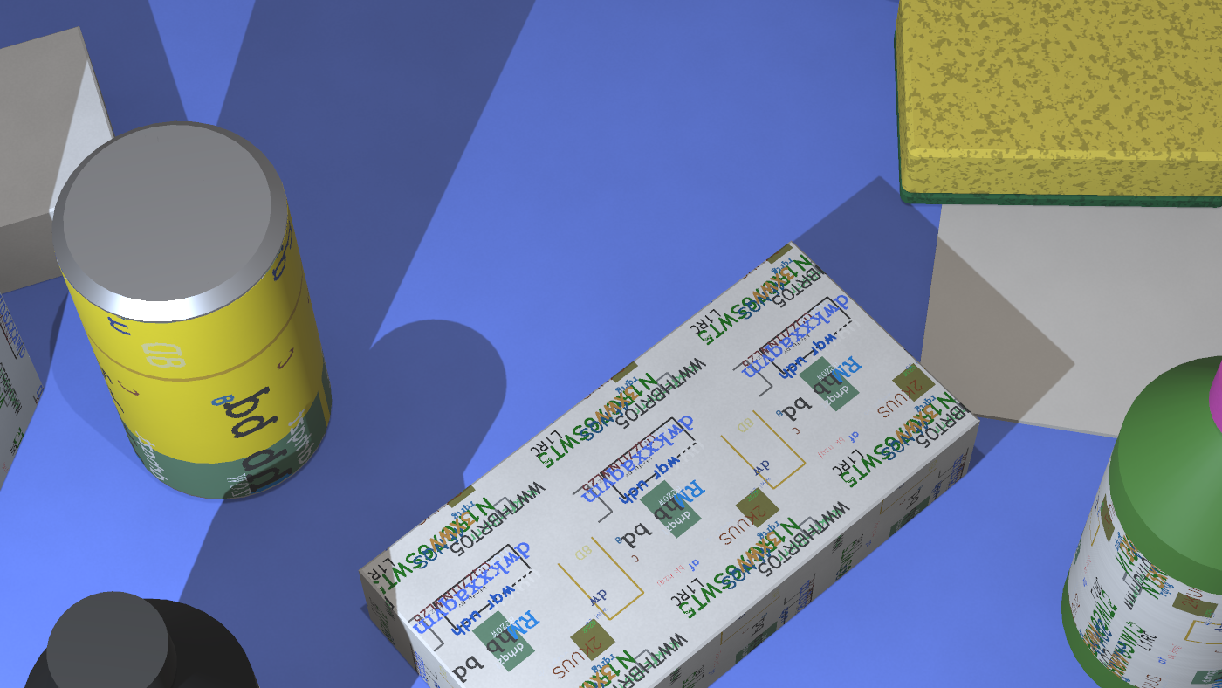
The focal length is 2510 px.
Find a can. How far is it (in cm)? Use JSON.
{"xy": [196, 306], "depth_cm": 68.8}
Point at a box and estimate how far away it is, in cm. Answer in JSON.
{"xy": [680, 500], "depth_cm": 74.7}
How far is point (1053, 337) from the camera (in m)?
0.815
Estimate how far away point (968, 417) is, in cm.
76.0
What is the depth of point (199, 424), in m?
0.742
